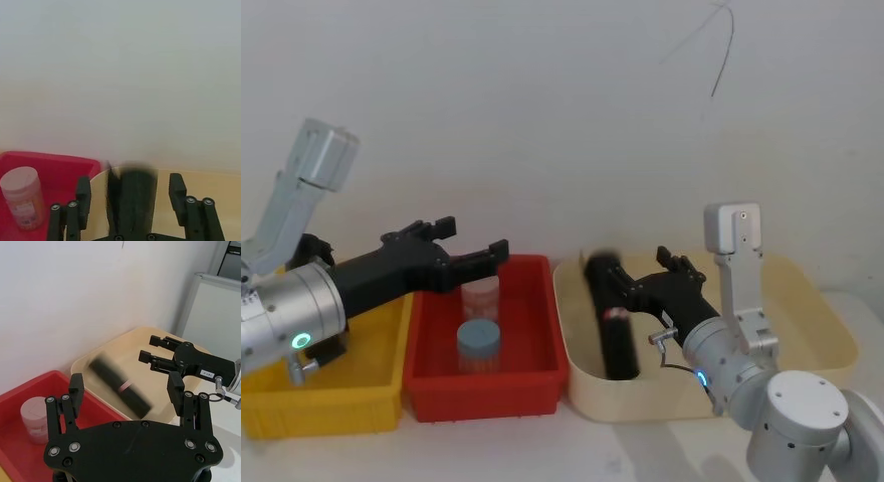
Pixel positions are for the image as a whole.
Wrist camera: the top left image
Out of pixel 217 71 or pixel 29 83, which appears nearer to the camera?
pixel 217 71

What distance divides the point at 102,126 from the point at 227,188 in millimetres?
199

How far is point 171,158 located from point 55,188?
0.204 meters

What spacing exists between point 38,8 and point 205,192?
1.092 ft

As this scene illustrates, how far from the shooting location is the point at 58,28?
1.033 ft

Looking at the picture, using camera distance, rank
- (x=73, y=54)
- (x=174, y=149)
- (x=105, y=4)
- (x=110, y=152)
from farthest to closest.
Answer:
(x=110, y=152) → (x=174, y=149) → (x=73, y=54) → (x=105, y=4)

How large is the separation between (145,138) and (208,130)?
89 millimetres

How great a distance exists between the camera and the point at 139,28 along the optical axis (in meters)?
0.291

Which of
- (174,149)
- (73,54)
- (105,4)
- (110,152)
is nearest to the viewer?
(105,4)

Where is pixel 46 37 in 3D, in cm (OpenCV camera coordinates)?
(-9.9, -11.1, 32.5)

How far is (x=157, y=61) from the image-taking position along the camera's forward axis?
30.4cm

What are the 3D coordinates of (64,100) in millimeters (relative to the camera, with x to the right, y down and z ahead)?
(-83, -30, 362)

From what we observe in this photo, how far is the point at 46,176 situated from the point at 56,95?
0.462 ft

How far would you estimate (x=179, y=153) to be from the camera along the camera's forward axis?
13.97 inches

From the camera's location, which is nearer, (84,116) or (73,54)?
(73,54)

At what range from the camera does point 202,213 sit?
14.3 centimetres

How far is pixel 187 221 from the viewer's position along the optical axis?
0.138 metres

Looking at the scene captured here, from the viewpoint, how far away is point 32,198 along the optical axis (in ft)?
1.057

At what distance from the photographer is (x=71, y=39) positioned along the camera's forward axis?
0.318 meters

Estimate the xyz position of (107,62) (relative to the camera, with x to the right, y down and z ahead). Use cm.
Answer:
(-1.7, -7.6, 32.0)

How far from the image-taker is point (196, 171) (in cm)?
33.3

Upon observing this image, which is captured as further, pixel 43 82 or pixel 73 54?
pixel 43 82

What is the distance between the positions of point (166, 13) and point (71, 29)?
12.0 cm
